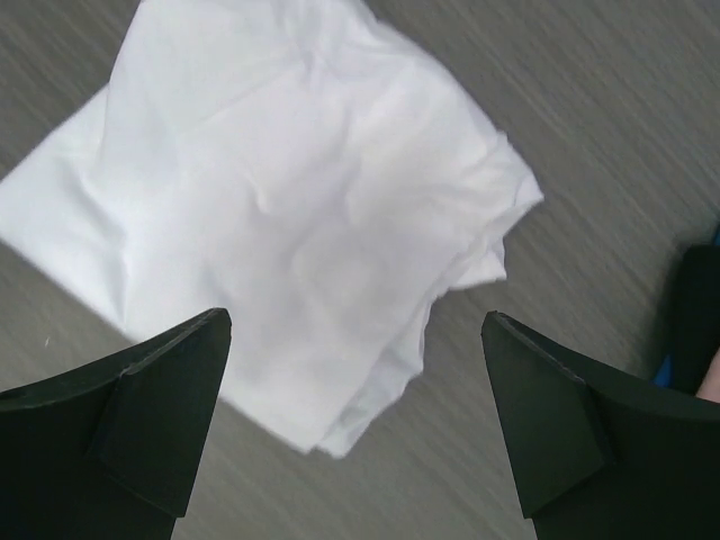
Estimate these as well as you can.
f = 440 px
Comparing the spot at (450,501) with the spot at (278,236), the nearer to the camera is the spot at (278,236).
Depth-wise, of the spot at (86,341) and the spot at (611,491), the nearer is the spot at (611,491).
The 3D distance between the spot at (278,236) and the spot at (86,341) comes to 132mm.
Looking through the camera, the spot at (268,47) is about 224mm away.
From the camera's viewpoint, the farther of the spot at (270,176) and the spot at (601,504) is the spot at (270,176).
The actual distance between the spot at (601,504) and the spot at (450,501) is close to 226mm.
